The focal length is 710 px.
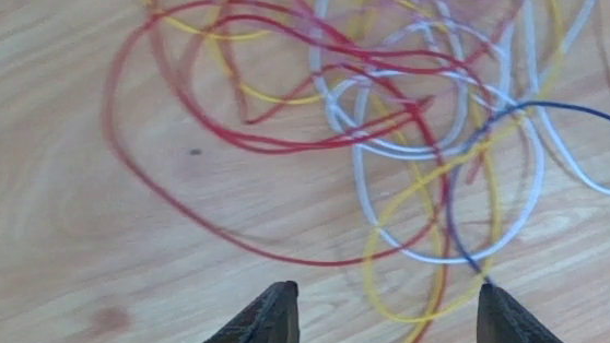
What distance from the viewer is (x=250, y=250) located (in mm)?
322

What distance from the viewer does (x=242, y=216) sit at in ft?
1.057

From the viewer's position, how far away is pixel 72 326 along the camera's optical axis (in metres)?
0.329

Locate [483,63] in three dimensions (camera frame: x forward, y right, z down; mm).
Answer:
(313, 80, -48)

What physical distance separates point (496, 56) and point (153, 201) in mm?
165

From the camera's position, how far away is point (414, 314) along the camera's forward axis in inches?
12.71

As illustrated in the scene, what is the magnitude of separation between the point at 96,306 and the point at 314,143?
0.122 meters

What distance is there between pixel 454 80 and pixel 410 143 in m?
0.034

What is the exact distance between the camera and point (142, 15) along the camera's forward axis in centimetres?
31.7

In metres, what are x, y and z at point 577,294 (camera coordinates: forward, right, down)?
(0.320, 0.129, 0.058)

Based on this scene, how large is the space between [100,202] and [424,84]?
152mm

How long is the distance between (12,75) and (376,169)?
161 mm

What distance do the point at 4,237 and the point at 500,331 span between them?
0.883ft

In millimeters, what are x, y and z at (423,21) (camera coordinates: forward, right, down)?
(312, 53, -66)

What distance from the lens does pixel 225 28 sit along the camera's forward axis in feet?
1.037

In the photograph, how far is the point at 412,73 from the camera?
0.314 metres

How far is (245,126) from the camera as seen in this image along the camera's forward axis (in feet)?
1.047

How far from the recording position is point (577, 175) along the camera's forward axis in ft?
1.035
